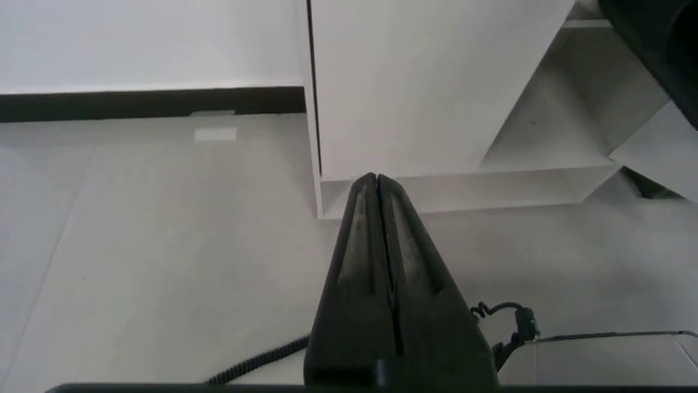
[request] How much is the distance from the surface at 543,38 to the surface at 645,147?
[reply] Around 19.4 cm.
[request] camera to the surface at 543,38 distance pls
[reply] Roughly 22.6 cm from the viewpoint.
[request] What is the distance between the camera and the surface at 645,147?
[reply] Around 33.1 cm.
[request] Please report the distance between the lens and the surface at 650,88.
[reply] 31.0 cm, roughly.
